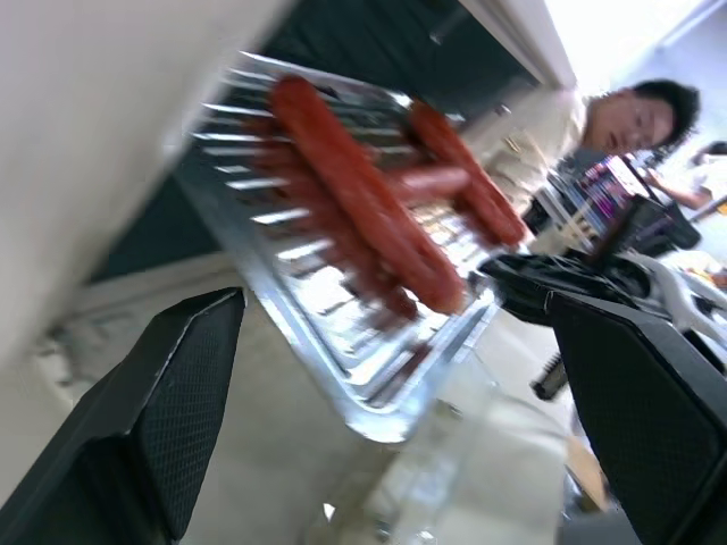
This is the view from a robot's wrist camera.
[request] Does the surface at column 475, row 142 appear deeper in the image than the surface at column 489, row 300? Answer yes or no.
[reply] yes
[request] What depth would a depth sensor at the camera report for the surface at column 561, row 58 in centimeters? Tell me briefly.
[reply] About 27 cm.
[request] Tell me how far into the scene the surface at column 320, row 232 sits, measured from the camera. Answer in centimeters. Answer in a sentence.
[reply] I'd say 16 cm.
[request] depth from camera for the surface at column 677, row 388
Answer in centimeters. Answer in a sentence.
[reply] The camera is 6 cm from the surface at column 677, row 388.
